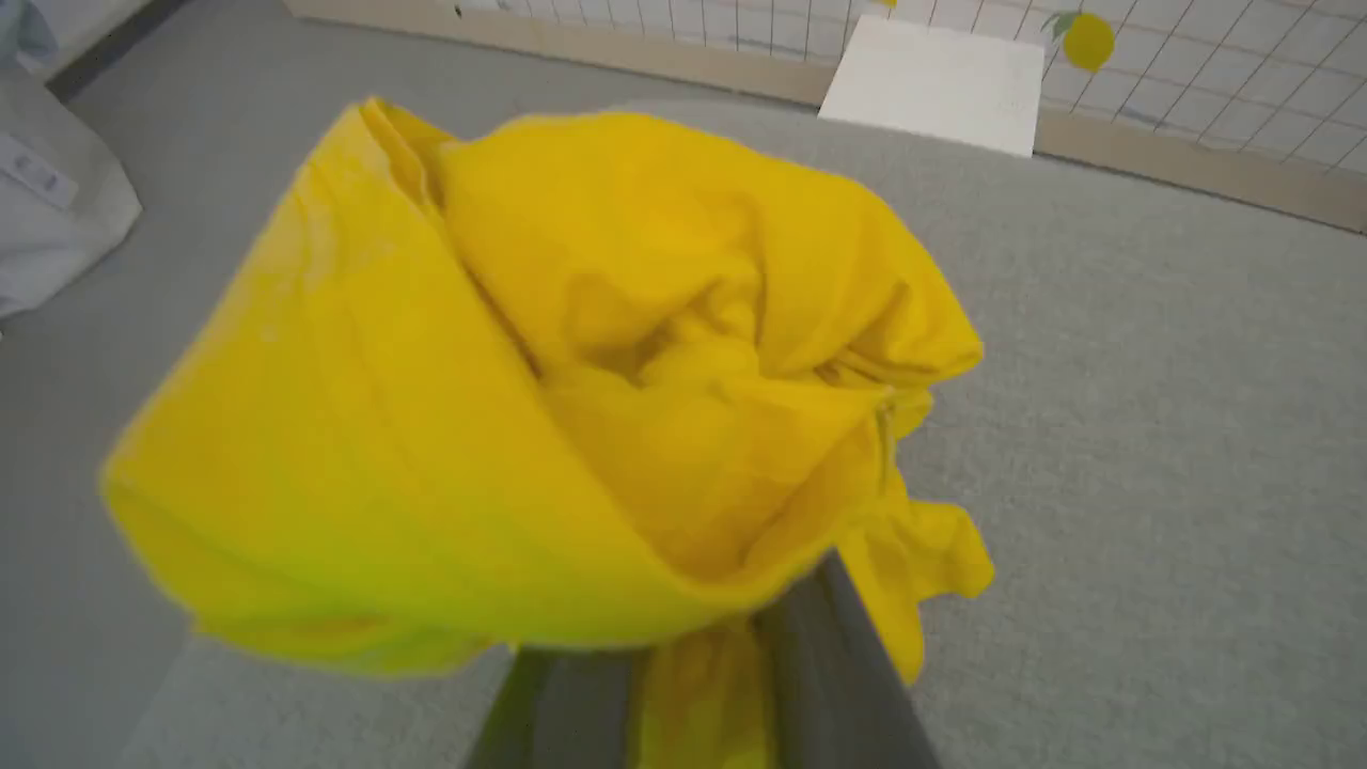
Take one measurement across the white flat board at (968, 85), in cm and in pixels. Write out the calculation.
Actual size: about 21.7 cm
Opposite edges: (840, 60), (1039, 99)
Size in pixels = sqrt((1039 - 840)^2 + (99 - 60)^2) = 203 px
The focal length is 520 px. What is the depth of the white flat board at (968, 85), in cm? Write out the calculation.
Depth = focal length * actual size / size in pixels = 520 * 21.7 / 203 = 55.6 cm
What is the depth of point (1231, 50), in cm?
51.3
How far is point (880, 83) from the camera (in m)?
0.578
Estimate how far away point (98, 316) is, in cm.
70.9
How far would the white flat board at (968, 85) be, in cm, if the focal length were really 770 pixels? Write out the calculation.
Depth = focal length * actual size / size in pixels = 770 * 21.7 / 203 = 82.3 cm
